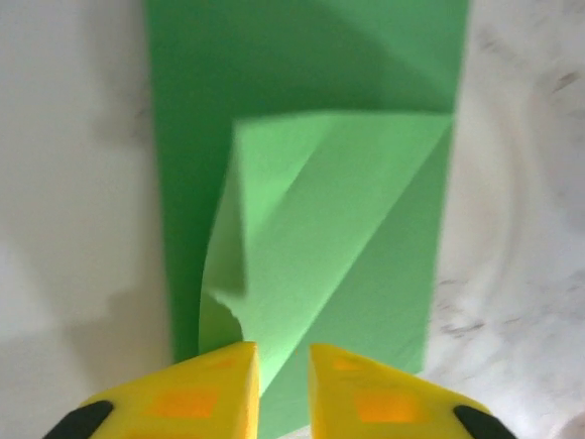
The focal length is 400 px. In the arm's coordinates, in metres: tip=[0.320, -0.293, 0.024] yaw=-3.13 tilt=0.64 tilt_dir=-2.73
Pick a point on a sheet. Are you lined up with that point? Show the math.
Sheet: at (201, 121)
Where the gripper would land if it went straight down: (266, 348)
Gap right in the image ≈ -0.013 m
Gap up in the image ≈ 0.056 m
Image right, in the arm's axes = (cos(yaw), sin(yaw)) = (cos(-3.13), sin(-3.13)) = (-1.000, -0.012)
Image up, in the arm's axes = (-sin(yaw), cos(yaw)) = (0.012, -1.000)
Move = gap right · image right + gap up · image up = -0.013 · (-1.000, -0.012) + 0.056 · (0.012, -1.000) = (0.014, -0.056) m
Target = tip + move = (0.320, -0.293) + (0.014, -0.056) = (0.334, -0.349) m
Distance to move = √(0.014² + (-0.056)²) = 0.058 m
Lined up (within 0.02 m)? 0.058 ≥ 0.02, so no
